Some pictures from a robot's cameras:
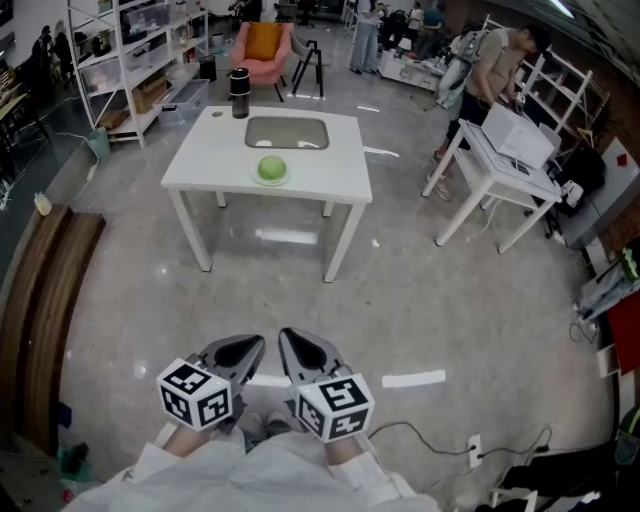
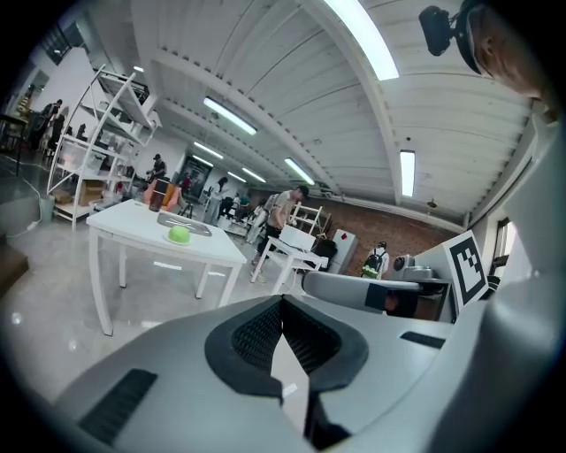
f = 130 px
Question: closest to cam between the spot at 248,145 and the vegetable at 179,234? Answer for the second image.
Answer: The vegetable at 179,234.

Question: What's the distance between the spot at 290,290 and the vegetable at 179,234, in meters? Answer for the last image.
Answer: 2.19 m.

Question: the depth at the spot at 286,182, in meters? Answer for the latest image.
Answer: 5.58 m.

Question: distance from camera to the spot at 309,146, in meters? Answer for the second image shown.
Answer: 2.79 m.

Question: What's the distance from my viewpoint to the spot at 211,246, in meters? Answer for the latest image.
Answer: 0.71 m.

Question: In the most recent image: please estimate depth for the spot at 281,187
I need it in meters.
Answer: 6.06 m.

